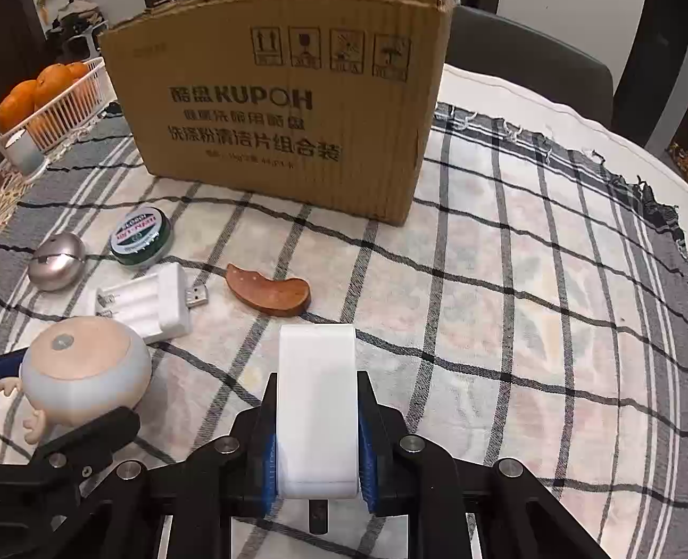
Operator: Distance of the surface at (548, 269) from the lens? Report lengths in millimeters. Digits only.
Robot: 218
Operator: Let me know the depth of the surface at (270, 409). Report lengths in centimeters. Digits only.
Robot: 8.6
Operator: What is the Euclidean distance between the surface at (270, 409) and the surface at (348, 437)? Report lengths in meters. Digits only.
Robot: 0.024
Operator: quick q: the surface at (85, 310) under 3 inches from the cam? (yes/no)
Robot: no
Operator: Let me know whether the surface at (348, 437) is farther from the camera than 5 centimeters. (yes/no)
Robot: yes
